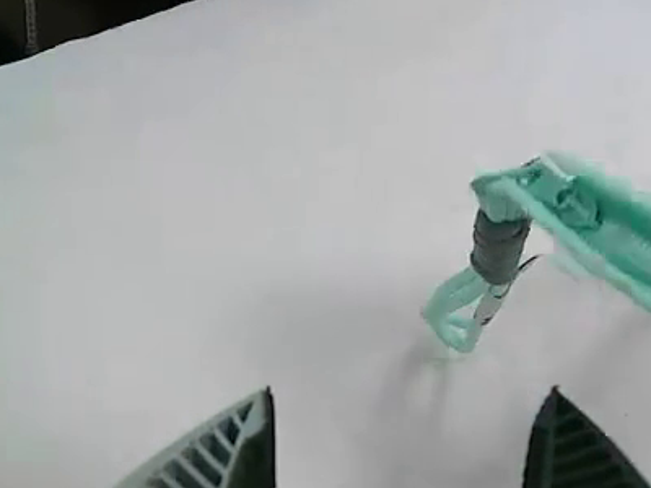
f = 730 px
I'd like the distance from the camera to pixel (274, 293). 40.0 cm
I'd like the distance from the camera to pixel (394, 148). 43.0 cm
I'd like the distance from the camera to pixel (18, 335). 42.5 cm
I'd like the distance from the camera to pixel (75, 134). 49.6 cm
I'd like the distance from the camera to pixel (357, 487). 33.7 cm
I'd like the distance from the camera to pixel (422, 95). 44.5 cm
